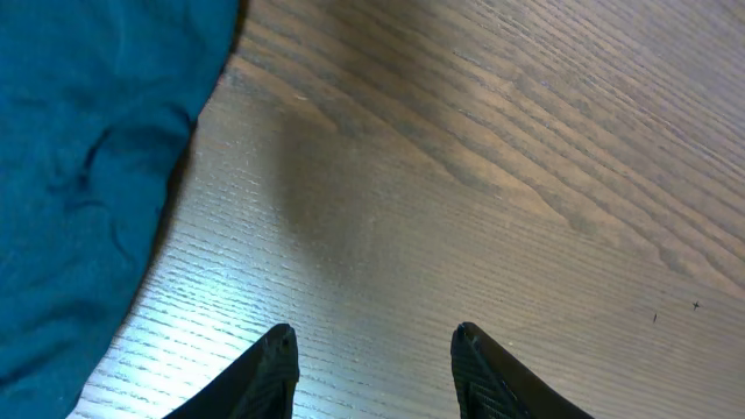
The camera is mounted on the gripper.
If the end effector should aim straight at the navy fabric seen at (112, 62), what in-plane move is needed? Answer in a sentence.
I'd say 4.3 inches to the left and 2.3 inches up.
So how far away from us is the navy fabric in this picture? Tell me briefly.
Roughly 6.2 inches.
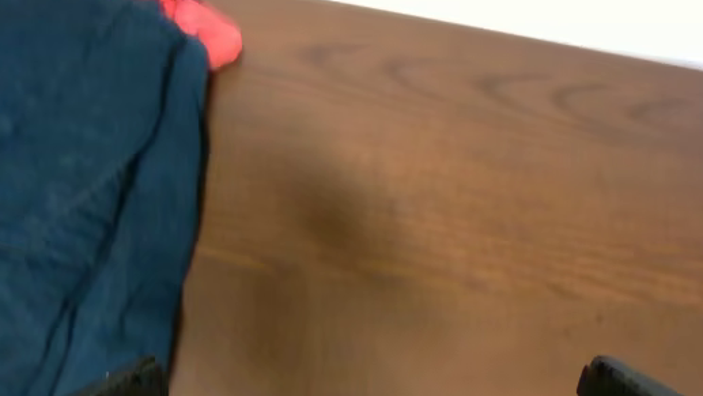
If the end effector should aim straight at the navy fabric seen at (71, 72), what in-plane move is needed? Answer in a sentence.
I'd say 9.6 inches to the left and 1.1 inches up.
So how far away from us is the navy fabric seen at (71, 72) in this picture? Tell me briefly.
Roughly 13.7 inches.
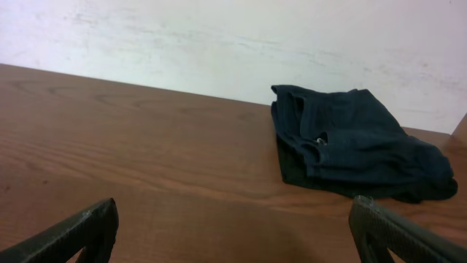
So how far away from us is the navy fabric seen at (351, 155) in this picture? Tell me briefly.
Roughly 13.5 inches.
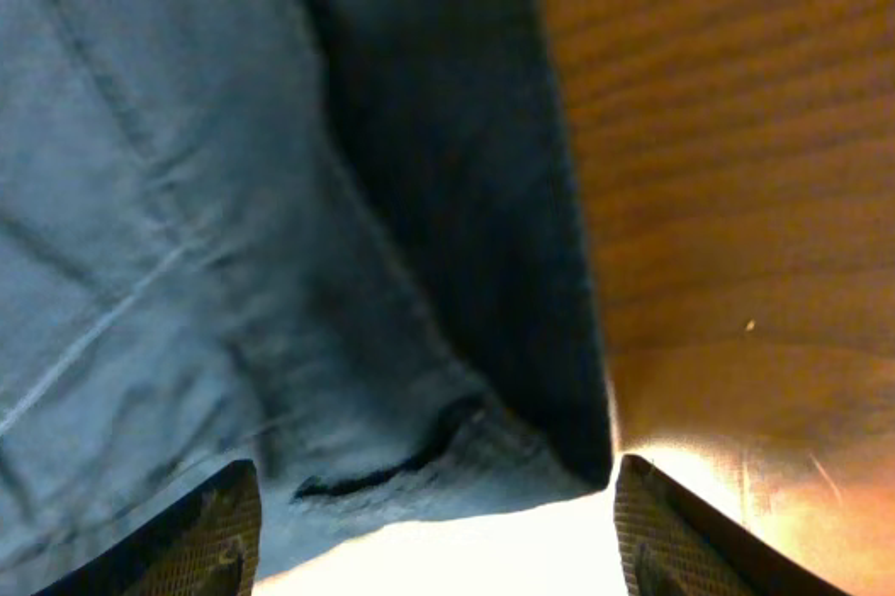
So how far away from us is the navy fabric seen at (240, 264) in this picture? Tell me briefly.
Roughly 4.1 inches.
